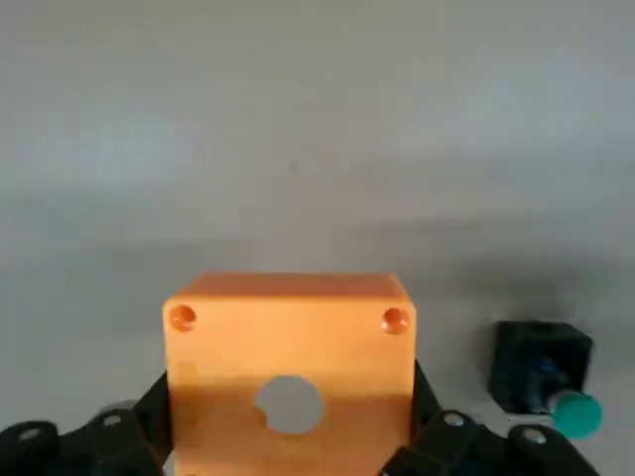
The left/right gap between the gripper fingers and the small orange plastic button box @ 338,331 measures 0.6 inches right.
